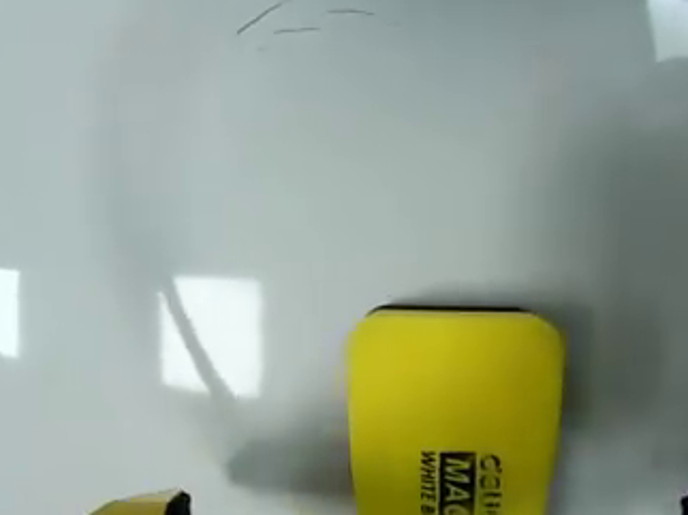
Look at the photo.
camera to pixel column 629, row 73 distance pls
A rough figure will do.
0.11 m
How far apart are pixel column 157, row 43 and pixel column 242, row 426 in real space, point to point? A rough figure will do.
0.14 m
Compare the depth of pixel column 242, row 426 and pixel column 424, row 404. Which is farther?
Pixel column 242, row 426
Say the depth of pixel column 92, row 347. A rough figure will do.
0.14 m
What depth would a depth sensor at the camera report for pixel column 157, row 43? A rough figure will do.
0.14 m
Could you estimate how far pixel column 402, row 379 is from the camera? A rough figure will do.
0.10 m
Not the pixel distance, the real one: how far is pixel column 629, row 73 from pixel column 92, row 347? A rough figure will do.
0.20 m
